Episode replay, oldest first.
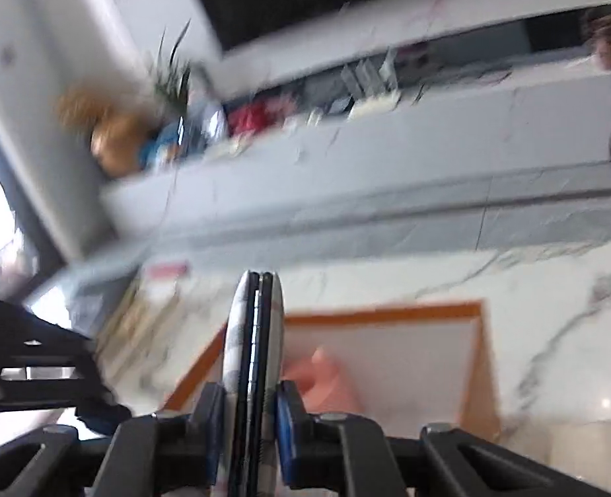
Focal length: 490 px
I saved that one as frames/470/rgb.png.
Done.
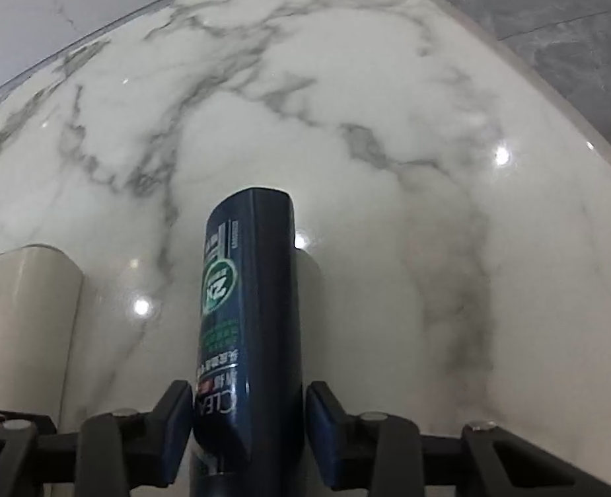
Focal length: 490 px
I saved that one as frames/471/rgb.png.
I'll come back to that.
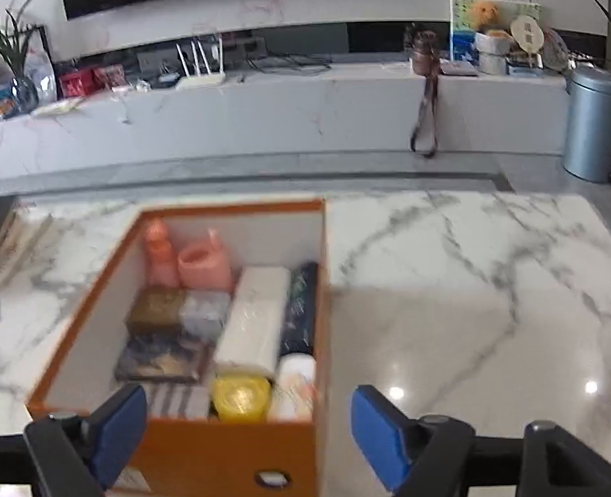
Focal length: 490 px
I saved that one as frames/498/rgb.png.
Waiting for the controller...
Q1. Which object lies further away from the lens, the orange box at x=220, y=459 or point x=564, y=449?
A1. As for the orange box at x=220, y=459 and point x=564, y=449, the farther away is the orange box at x=220, y=459.

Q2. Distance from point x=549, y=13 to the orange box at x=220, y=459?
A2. The straight-line distance between the orange box at x=220, y=459 and point x=549, y=13 is 7 feet.

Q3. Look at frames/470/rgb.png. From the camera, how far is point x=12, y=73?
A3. Point x=12, y=73 appears at a camera distance of 7 feet.

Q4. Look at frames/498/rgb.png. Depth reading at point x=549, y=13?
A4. The estimated depth of point x=549, y=13 from the camera is 6 feet.

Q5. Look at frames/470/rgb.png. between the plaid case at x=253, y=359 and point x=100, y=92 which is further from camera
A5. Out of the plaid case at x=253, y=359 and point x=100, y=92, the one further from the camera is point x=100, y=92.

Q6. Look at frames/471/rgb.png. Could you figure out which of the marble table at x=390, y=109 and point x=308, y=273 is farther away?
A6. Ranking the marble table at x=390, y=109 and point x=308, y=273 by depth, the farther comes out as the marble table at x=390, y=109.

